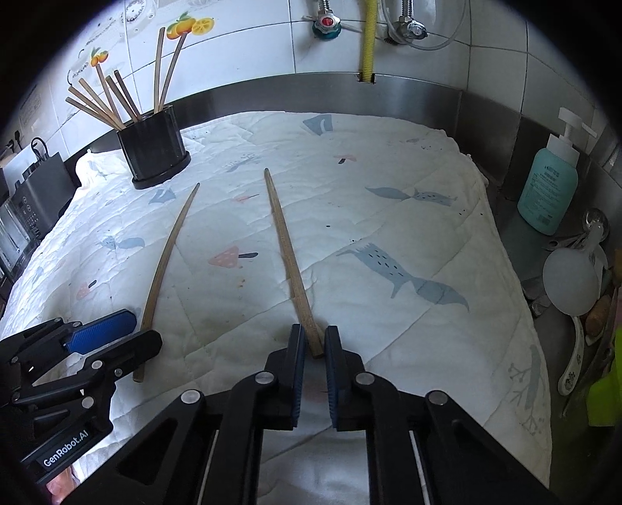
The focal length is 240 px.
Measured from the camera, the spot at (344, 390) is 2.9 in away.
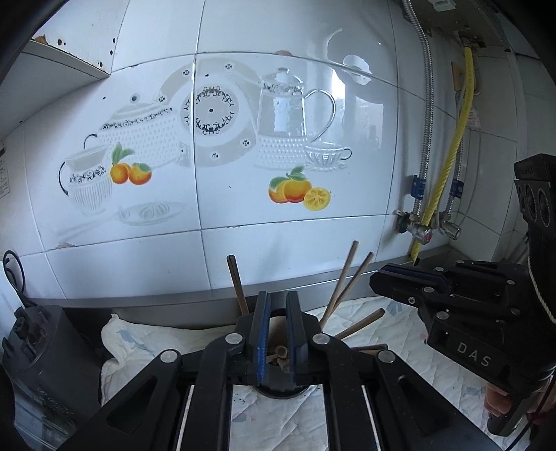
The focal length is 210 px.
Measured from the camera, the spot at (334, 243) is 14.6 in away.
